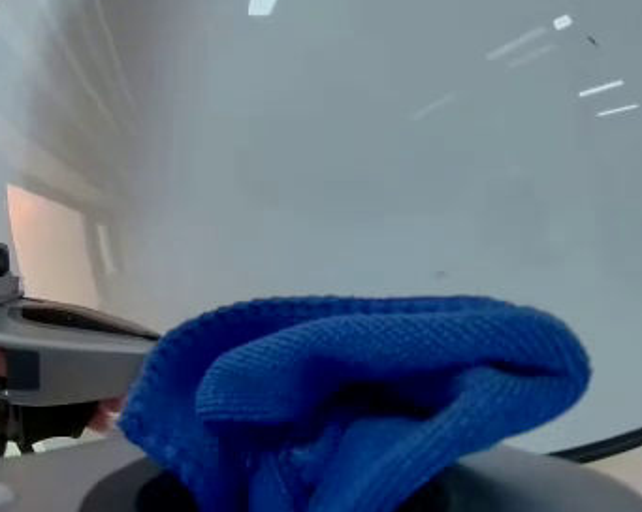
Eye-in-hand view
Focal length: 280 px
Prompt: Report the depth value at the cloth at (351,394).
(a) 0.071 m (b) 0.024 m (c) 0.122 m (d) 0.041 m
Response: a

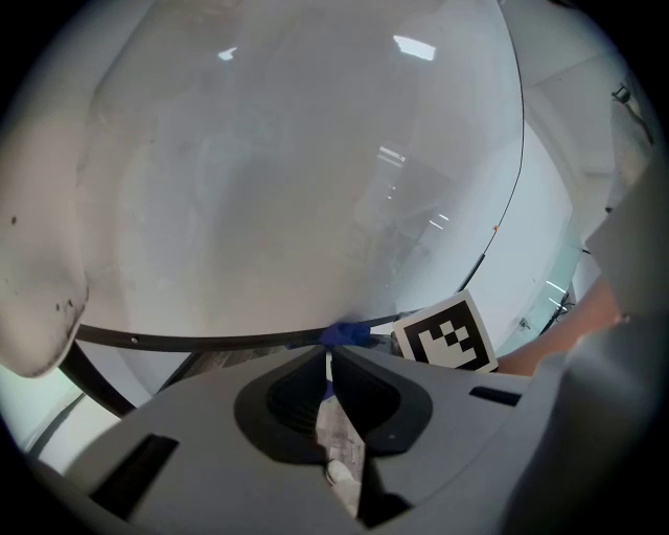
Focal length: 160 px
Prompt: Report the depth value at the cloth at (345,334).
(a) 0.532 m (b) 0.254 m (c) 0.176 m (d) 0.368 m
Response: c

